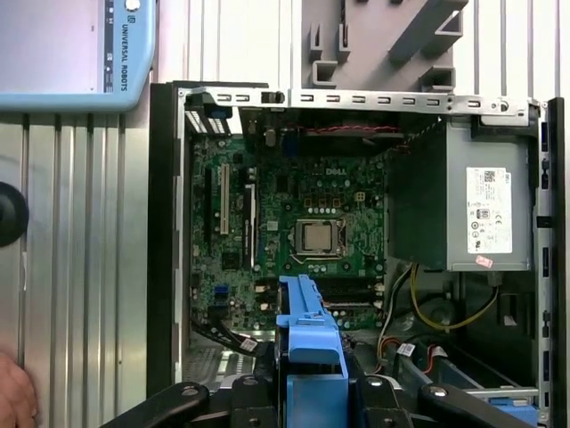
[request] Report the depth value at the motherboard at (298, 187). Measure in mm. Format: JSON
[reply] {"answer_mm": 448}
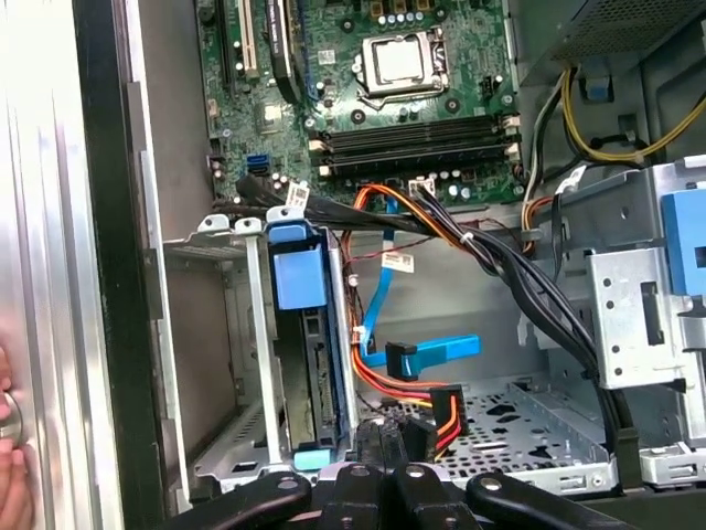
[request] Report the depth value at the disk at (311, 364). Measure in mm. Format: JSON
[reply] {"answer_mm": 208}
